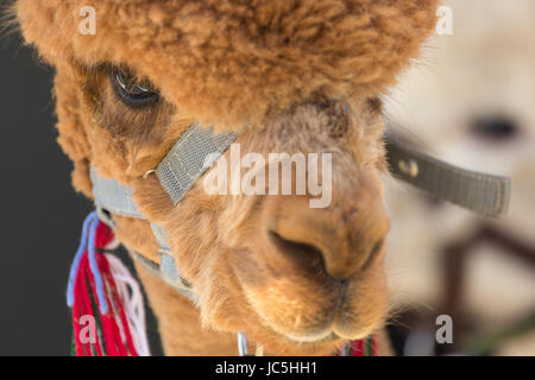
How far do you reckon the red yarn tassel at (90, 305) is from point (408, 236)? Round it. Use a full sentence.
Measured point to point, the red yarn tassel at (90, 305) and point (408, 236) are 11 in apart.
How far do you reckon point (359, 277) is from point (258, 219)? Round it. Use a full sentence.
Measured point to point, point (359, 277) and point (258, 219) are 2 in apart.
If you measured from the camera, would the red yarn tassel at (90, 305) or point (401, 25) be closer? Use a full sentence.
Checking the red yarn tassel at (90, 305) against point (401, 25), the one with less depth is point (401, 25).
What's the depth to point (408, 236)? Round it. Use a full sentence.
Looking through the camera, point (408, 236) is about 27 in away.
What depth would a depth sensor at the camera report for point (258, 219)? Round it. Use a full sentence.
Point (258, 219) has a depth from the camera of 15 in.
